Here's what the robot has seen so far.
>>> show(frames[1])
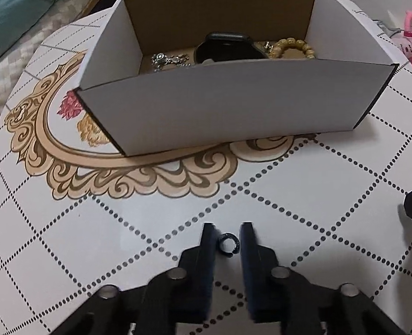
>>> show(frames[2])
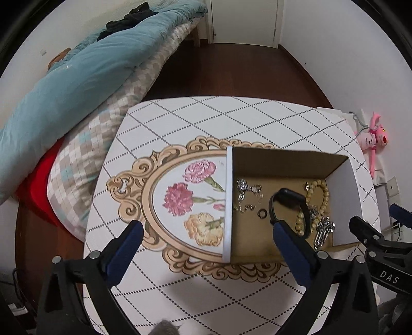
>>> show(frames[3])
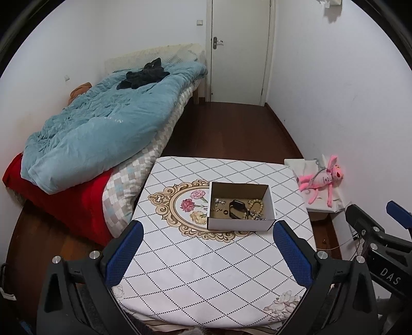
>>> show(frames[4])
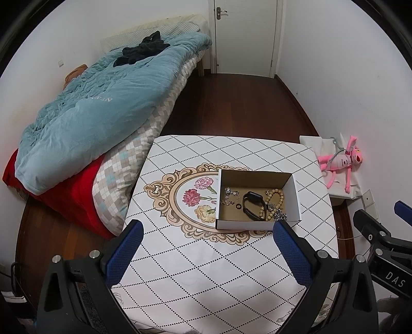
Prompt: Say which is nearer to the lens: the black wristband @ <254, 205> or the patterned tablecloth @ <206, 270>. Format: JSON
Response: {"answer": "patterned tablecloth"}

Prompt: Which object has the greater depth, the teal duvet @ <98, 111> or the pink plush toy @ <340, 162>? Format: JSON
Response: {"answer": "pink plush toy"}

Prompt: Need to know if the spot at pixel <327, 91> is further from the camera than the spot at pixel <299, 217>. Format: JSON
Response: {"answer": true}

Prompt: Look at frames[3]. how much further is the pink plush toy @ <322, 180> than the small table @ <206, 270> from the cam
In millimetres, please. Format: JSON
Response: {"answer_mm": 461}

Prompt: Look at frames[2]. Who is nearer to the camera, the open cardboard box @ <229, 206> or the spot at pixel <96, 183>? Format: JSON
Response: {"answer": "open cardboard box @ <229, 206>"}

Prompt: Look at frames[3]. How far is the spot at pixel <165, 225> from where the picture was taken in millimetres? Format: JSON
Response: {"answer_mm": 434}

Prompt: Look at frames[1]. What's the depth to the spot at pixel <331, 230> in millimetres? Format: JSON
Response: {"answer_mm": 122}

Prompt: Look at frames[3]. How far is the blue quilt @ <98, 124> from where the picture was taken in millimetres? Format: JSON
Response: {"answer_mm": 488}

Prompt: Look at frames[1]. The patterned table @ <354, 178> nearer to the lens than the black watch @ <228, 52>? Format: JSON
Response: {"answer": true}

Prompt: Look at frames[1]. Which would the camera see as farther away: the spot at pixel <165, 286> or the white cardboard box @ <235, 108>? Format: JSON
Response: {"answer": "white cardboard box @ <235, 108>"}

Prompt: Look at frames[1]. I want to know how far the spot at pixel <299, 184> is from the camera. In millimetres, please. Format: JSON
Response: {"answer_mm": 137}

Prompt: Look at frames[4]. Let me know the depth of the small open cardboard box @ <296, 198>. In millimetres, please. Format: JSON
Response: {"answer_mm": 308}

